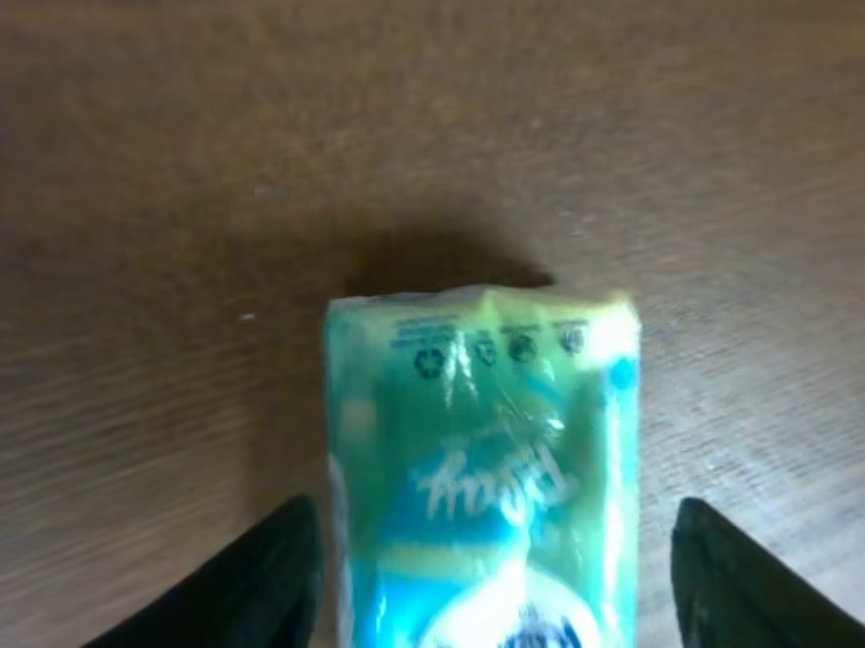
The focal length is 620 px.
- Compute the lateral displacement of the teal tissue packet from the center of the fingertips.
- left 0.1cm
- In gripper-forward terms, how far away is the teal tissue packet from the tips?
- 0.5cm
